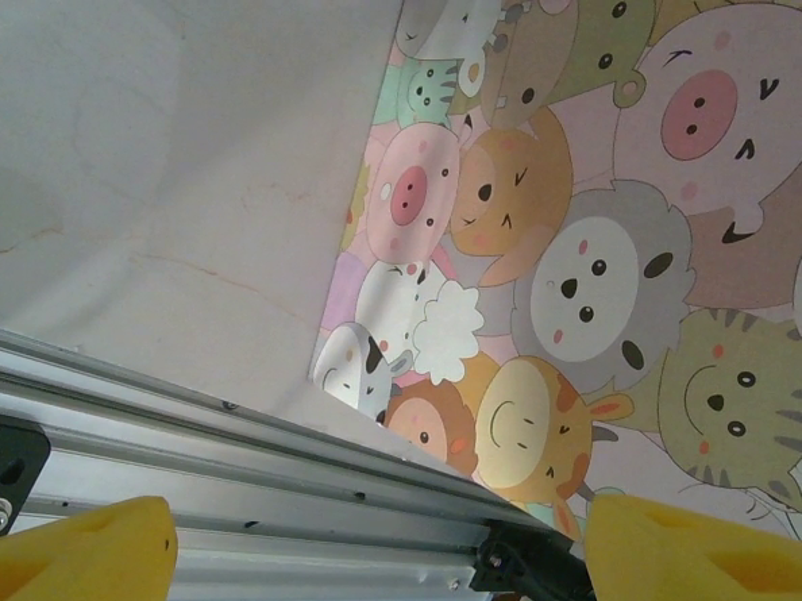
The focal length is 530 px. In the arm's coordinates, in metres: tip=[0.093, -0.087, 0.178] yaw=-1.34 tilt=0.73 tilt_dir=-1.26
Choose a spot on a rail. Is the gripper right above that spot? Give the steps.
Rail: at (207, 459)
Spot straight below the gripper: (96, 293)
Gap right in the picture ≈ 0.035 m
Gap up in the picture ≈ -0.101 m
Picture right, in the arm's axes = (cos(yaw), sin(yaw)) = (cos(-1.34), sin(-1.34)) = (0.229, -0.973)
Picture up, in the arm's axes = (-sin(yaw), cos(yaw)) = (0.973, 0.229)
Move = gap right · picture right + gap up · picture up = 0.035 · (0.229, -0.973) + (-0.101) · (0.973, 0.229) = (-0.090, -0.057) m
New position = tip + move = (0.093, -0.087) + (-0.090, -0.057) = (0.003, -0.144) m
Distance to move = √((-0.090)² + (-0.057)²) = 0.107 m
Lined up (within 0.02 m)? 0.107 ≥ 0.02, so no
